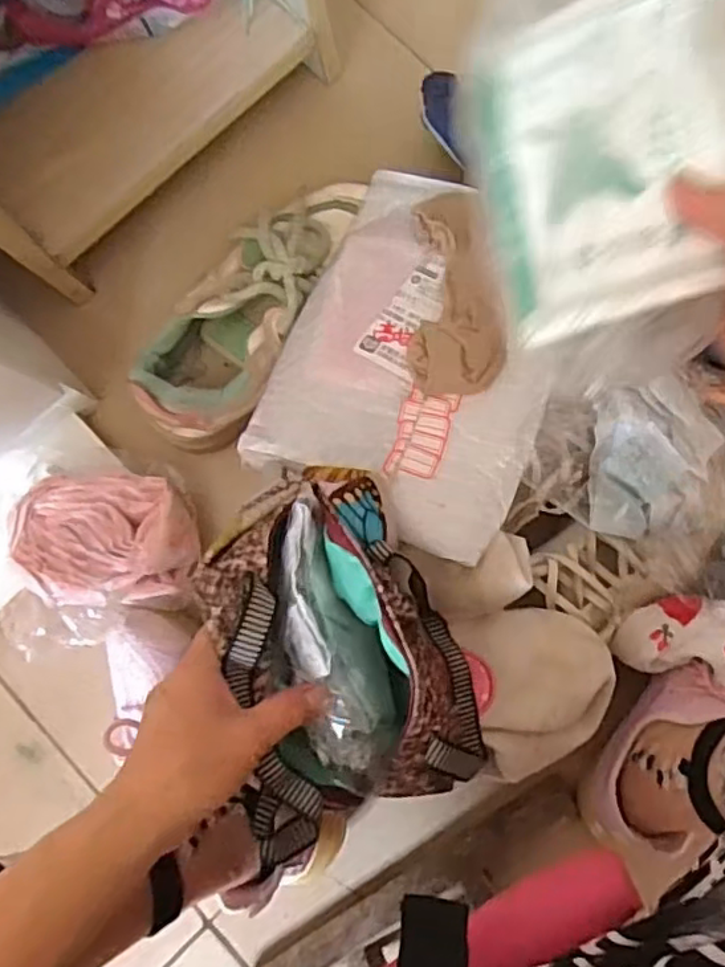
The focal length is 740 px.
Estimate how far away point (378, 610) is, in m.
0.364
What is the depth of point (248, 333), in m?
0.531
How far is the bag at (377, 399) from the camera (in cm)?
50.7
